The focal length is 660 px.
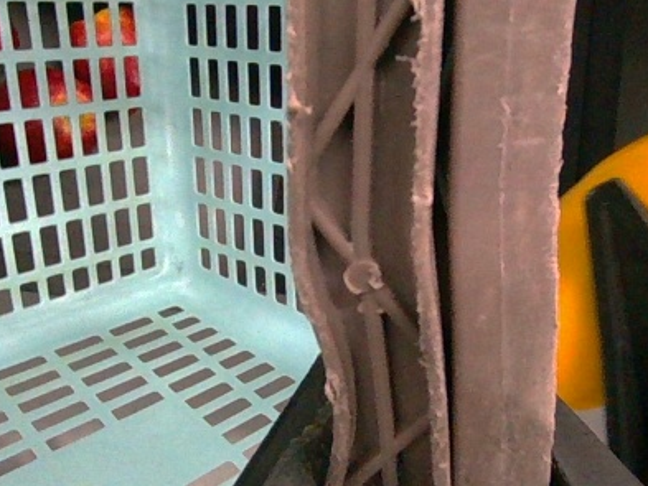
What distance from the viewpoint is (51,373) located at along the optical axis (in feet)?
1.11

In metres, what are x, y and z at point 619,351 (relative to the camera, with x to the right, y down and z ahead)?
(0.074, 0.027, 0.161)

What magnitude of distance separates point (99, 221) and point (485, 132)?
0.34m

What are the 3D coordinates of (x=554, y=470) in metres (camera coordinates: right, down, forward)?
(0.026, 0.026, 0.074)

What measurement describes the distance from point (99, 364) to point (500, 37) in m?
0.32

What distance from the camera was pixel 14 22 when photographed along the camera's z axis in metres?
0.31

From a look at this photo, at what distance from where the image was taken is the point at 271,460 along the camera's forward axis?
0.246ft

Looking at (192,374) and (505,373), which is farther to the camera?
(192,374)

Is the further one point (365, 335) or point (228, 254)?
point (228, 254)

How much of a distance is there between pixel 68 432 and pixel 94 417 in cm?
1.3

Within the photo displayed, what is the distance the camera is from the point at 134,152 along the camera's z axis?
0.36 metres

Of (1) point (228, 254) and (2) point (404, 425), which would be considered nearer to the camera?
(2) point (404, 425)

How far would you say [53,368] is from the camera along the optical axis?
1.115ft

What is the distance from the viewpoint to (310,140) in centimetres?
7.5

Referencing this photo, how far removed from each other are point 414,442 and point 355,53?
4.4cm

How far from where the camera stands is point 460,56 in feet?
0.23

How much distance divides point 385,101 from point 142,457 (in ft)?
0.83

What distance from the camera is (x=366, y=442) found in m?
0.08

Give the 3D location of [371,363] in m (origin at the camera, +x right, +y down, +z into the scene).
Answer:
(0.005, 0.013, 0.074)

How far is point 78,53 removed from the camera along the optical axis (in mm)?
333

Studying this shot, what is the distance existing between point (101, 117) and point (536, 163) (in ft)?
1.01
